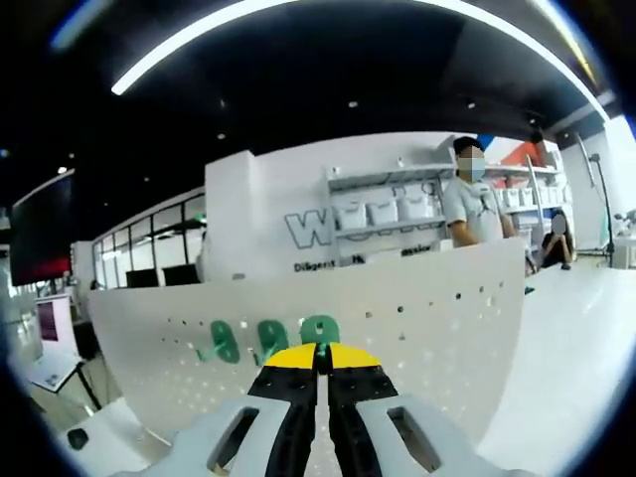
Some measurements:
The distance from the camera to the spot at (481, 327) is 141 mm.
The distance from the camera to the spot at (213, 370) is 172 mm.
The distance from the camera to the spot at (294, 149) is 2727 mm.
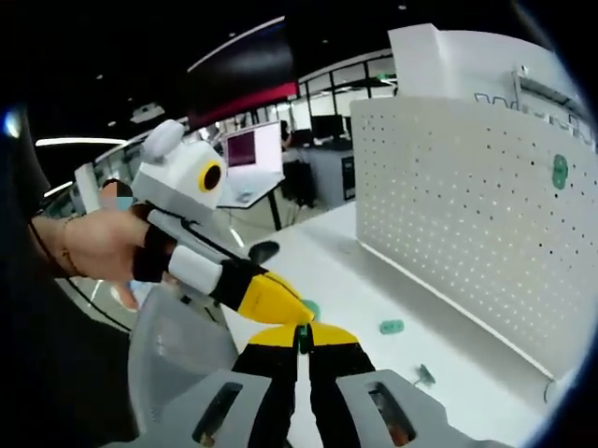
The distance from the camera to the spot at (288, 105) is 4878 mm.
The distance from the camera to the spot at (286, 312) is 116 mm.
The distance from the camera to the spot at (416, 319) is 303 mm.
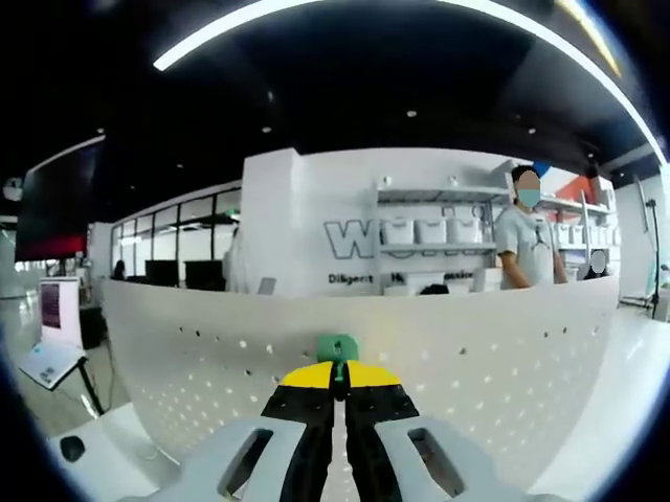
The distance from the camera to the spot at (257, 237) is 2563 mm.
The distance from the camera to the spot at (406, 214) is 2479 mm.
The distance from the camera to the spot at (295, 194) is 2610 mm.
